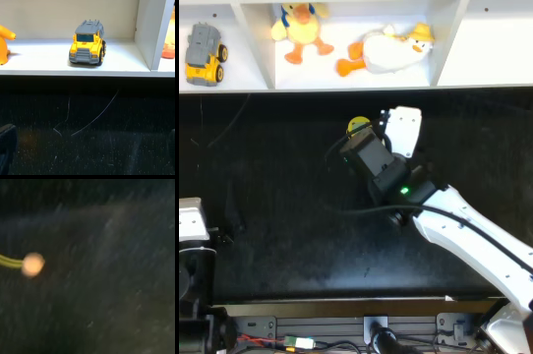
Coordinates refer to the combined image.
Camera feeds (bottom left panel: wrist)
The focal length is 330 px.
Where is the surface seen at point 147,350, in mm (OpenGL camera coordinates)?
(33, -47, -195)

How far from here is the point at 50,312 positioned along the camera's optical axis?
195 millimetres

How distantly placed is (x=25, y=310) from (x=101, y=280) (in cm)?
4.8

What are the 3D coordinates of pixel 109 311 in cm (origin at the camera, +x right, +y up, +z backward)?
(1.2, -2.6, -19.9)

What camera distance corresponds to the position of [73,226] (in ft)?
0.69

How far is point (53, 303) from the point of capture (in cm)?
19.7

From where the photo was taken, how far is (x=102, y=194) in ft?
0.71

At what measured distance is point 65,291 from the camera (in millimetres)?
199

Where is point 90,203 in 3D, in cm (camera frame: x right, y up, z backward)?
(0.1, 4.0, -21.4)

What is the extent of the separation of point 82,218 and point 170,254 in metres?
0.06

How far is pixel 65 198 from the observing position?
0.21 m

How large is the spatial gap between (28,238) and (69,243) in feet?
0.08

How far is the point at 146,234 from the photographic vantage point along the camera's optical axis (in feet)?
0.70

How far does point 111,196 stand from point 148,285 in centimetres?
6.1

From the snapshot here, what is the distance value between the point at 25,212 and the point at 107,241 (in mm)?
55

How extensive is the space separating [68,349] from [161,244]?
0.278 ft

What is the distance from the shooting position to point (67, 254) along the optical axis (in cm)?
20.5

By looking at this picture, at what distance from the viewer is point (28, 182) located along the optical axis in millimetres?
214
